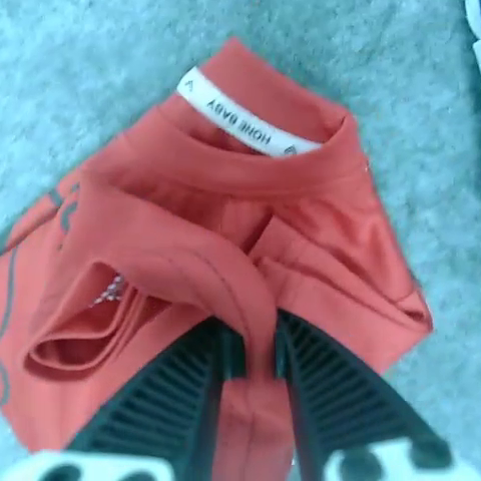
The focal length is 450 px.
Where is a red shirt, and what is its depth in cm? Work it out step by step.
Position in the image: (306, 210)
Opposite edges: (41, 448), (365, 155)
Apparent size = √((365 - 41)² + (448 - 155)²) = 437 px
Physical size ≈ 15.3 cm
Distance = focal length · physical size / apparent size = 450 · 15.3 / 437 = 15.8 cm
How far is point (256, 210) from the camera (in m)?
0.17
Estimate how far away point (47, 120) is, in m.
0.19
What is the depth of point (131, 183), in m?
0.17
